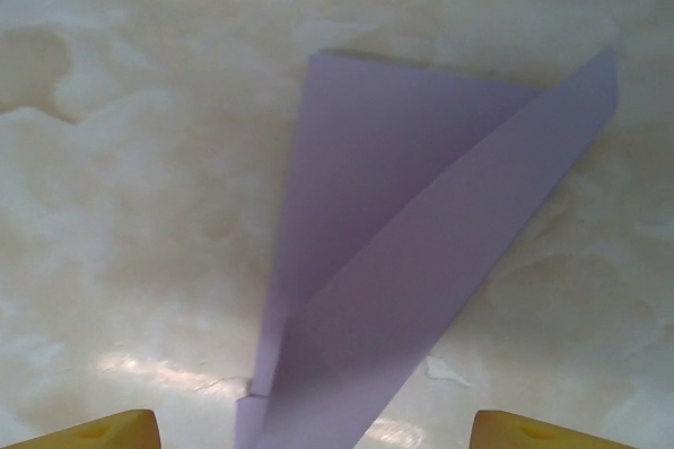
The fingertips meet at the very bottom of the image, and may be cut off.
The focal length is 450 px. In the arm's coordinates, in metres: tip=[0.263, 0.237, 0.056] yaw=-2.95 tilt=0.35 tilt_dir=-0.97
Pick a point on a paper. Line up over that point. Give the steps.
Paper: at (421, 170)
Spot straight below the gripper: (335, 357)
Gap right in the image ≈ 0.024 m
Gap up in the image ≈ 0.057 m
Image right, in the arm's axes = (cos(yaw), sin(yaw)) = (cos(-2.95), sin(-2.95)) = (-0.982, -0.190)
Image up, in the arm's axes = (-sin(yaw), cos(yaw)) = (0.190, -0.982)
Move = gap right × image right + gap up × image up = 0.024 × (-0.982, -0.190) + 0.057 × (0.190, -0.982) = (-0.013, -0.061) m
Goal = tip + move = (0.263, 0.237) + (-0.013, -0.061) = (0.250, 0.176) m
Distance to move = √((-0.013)² + (-0.061)²) = 0.062 m
Lined up already (within 0.02 m)? 0.062 ≥ 0.02, so no
